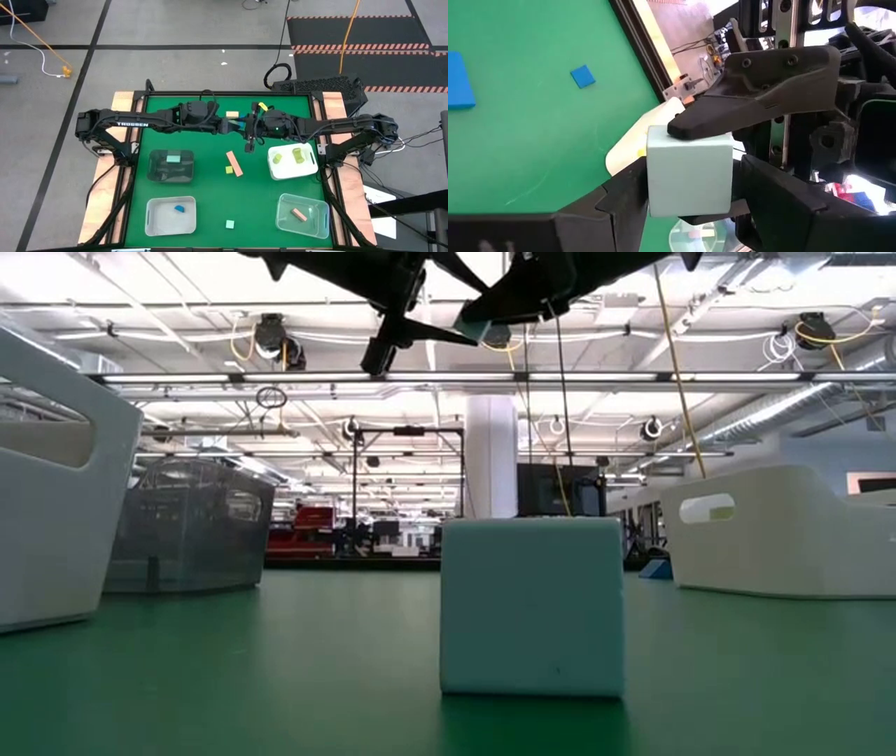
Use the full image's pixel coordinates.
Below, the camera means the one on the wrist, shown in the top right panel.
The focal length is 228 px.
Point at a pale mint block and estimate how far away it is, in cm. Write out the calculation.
Location: (688, 171)
Opposite edges: (647, 171), (732, 171)
Size in the image = 732 − 647 = 85 px
Real size ≈ 3.2 cm
Distance from the camera = focal length × real size / size in the image = 228 × 3.2 / 85 = 8.6 cm
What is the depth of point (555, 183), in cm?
29.3
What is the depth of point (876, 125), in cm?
11.8
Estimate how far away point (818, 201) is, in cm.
6.2
